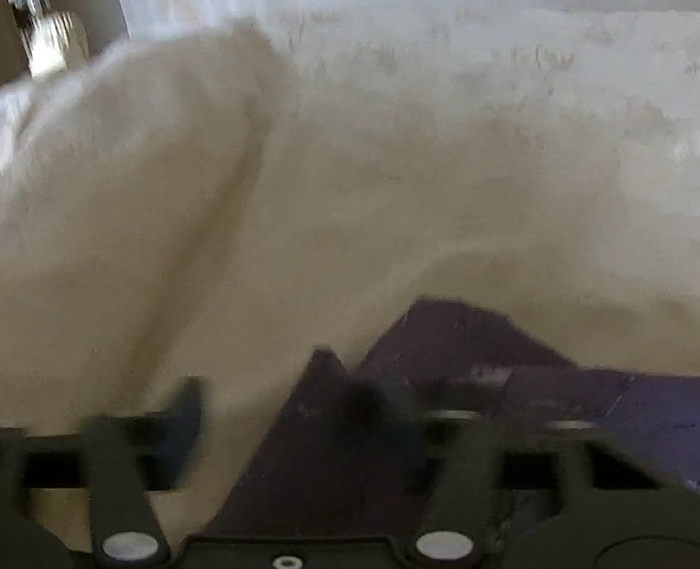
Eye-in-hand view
Find a ridge and give the pixel.
Answer:
(83, 229)
distance from camera to the spot at pixel (25, 221)? In cm, please.
Answer:
It's about 26.4 cm away.
